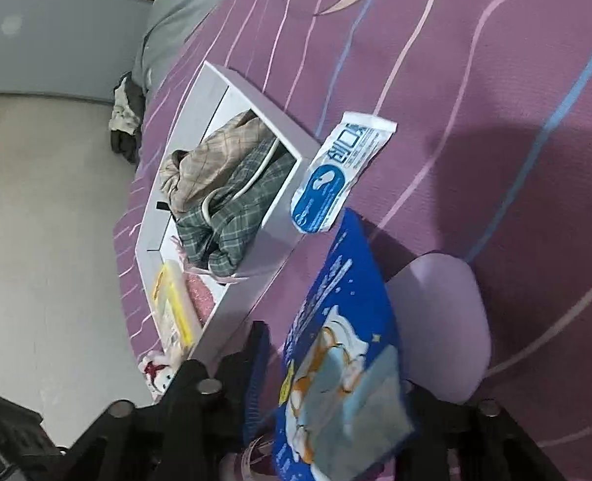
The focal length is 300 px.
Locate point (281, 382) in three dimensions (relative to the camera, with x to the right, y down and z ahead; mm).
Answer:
(-10, 95, 187)

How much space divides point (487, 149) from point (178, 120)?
0.929 feet

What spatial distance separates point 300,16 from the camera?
17.9cm

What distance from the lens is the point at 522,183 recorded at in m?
0.083

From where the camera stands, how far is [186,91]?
1.002ft

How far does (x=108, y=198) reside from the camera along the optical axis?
69.7 cm

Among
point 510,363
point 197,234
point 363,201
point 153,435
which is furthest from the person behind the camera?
point 197,234

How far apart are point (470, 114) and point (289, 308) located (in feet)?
0.494

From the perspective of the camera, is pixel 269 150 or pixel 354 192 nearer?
pixel 354 192

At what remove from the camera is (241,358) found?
3.59 inches

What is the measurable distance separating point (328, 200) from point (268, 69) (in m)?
0.141

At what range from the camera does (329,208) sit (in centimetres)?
15.9

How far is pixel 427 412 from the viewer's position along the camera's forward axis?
0.064m

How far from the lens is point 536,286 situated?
79 mm

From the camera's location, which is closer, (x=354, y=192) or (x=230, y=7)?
(x=354, y=192)

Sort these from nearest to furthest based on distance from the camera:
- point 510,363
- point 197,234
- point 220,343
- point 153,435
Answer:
1. point 153,435
2. point 510,363
3. point 197,234
4. point 220,343

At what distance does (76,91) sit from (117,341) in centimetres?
92.9

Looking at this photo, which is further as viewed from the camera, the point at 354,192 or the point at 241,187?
the point at 241,187

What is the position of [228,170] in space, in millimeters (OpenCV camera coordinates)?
(-44, -46, 189)

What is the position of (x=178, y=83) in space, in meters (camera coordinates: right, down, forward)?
(-0.152, -0.205, 0.332)

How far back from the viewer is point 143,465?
5.3cm

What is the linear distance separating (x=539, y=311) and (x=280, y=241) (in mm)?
143
